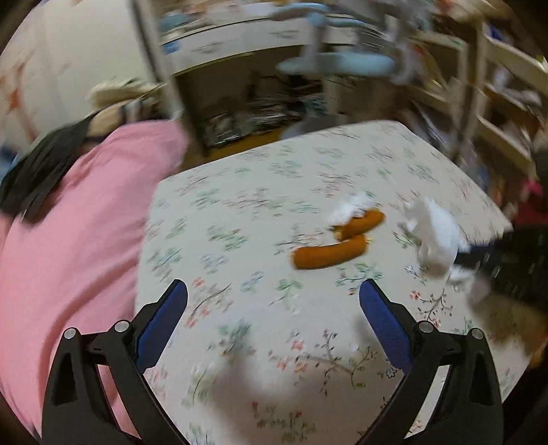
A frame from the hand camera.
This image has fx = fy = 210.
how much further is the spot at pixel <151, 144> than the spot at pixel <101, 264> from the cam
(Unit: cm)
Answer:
about 22.8 cm
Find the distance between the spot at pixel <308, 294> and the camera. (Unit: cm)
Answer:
about 18.4 cm
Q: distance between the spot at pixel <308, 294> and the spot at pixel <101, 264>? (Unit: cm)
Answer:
about 25.0 cm
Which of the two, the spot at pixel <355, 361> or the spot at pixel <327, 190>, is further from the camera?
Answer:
the spot at pixel <327, 190>
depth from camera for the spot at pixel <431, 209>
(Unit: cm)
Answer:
about 17.5 cm
